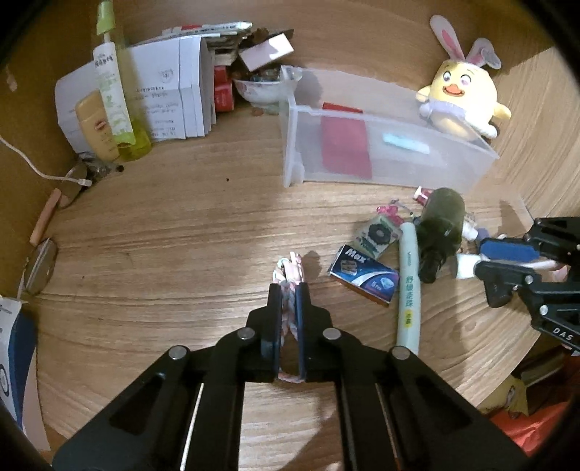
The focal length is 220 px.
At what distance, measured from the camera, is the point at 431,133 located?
15.4cm

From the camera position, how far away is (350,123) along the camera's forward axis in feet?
0.49

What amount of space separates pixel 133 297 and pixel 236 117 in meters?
0.27

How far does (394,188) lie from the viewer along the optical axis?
0.705 ft

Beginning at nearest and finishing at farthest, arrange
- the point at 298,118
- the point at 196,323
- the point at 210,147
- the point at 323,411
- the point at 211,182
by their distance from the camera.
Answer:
the point at 323,411, the point at 196,323, the point at 298,118, the point at 211,182, the point at 210,147

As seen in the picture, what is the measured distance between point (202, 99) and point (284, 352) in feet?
0.86

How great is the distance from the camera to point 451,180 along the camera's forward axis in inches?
8.12

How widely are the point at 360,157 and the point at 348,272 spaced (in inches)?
4.07

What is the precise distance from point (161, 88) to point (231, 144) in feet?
0.38

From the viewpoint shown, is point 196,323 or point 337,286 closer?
point 196,323

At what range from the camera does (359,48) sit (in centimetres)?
28.9

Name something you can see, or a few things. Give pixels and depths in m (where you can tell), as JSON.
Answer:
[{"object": "yellow plush chick", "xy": [460, 101]}, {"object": "clear plastic bin", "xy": [399, 170]}, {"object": "wooden table", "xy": [181, 236], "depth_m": 0.162}]

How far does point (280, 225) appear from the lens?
0.572 ft

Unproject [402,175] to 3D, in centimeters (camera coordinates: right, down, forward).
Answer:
(11.5, -6.0, 20.3)

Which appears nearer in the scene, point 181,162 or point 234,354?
point 234,354

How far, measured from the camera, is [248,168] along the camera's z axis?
0.21m

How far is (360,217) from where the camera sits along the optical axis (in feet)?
0.61

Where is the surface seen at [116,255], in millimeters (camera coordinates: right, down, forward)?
(-144, 18, 144)
